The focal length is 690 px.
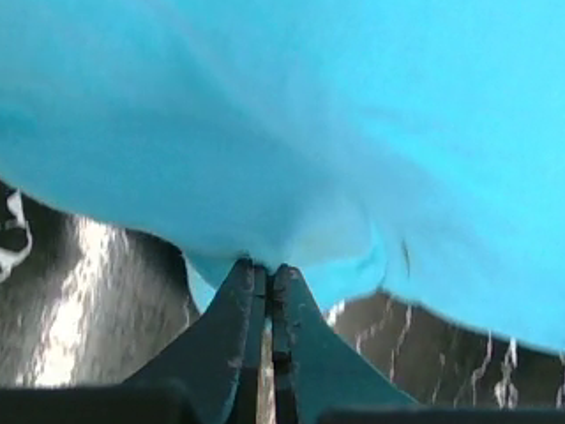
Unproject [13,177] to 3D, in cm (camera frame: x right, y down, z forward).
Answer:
(-10.9, -1.4, 27.7)

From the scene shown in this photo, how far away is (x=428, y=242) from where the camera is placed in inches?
13.98

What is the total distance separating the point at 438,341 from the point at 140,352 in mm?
161

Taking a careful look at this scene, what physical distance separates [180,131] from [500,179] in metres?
0.18

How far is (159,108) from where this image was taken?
29.0cm

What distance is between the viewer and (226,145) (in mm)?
303

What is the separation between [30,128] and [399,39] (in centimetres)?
18.0

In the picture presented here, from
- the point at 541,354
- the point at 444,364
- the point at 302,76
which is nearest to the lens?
the point at 302,76

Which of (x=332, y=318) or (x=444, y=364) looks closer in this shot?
(x=332, y=318)

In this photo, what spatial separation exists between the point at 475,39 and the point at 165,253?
19.6 cm

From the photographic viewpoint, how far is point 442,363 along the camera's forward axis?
1.229 ft

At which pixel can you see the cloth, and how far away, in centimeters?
(384, 69), 33.7 centimeters

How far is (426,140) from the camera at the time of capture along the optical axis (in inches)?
13.85

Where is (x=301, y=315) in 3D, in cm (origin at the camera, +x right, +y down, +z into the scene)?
(0.3, 1.7, 11.4)

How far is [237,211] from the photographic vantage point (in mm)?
301

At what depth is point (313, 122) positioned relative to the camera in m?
0.32

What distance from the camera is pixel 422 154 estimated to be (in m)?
0.35

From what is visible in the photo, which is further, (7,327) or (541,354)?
(541,354)
